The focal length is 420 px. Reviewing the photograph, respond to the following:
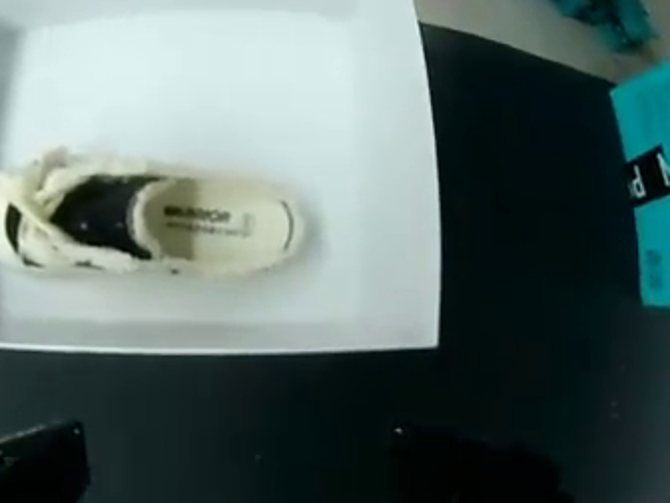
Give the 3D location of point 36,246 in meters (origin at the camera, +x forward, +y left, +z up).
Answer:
(0.232, 0.197, 0.007)

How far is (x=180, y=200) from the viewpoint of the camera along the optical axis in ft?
1.00

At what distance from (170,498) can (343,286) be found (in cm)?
24.3

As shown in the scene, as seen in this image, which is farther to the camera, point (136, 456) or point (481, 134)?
point (481, 134)

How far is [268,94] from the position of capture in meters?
0.35

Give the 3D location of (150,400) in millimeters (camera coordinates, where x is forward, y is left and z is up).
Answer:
(309, 149, -124)

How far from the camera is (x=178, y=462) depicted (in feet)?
1.02

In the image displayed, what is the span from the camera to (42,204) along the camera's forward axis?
234 mm

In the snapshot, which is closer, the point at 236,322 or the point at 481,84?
the point at 236,322

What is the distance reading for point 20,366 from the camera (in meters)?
0.28

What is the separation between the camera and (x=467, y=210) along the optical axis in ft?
1.28

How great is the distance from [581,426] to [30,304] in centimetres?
60.5

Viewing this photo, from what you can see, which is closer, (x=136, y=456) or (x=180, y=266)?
(x=180, y=266)

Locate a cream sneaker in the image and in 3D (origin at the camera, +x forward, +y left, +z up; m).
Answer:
(138, 218), at (0.237, 0.119, 0.022)

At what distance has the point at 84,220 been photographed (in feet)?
0.81

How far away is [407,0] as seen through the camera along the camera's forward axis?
0.772ft

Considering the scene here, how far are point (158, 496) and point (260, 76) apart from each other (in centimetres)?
38.6
